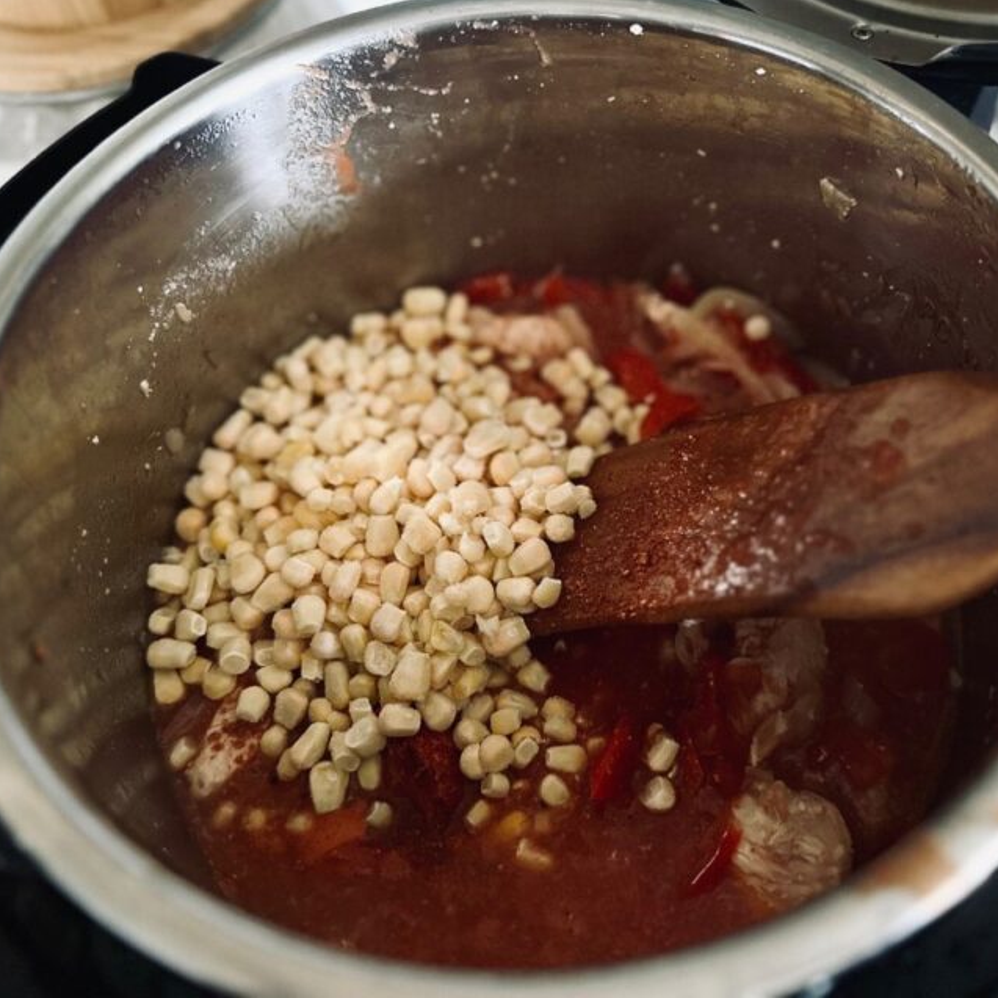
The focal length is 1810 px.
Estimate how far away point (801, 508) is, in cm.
41.9
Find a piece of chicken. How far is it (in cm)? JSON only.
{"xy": [788, 843], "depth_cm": 43.6}
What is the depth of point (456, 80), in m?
0.486
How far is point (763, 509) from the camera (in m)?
0.429
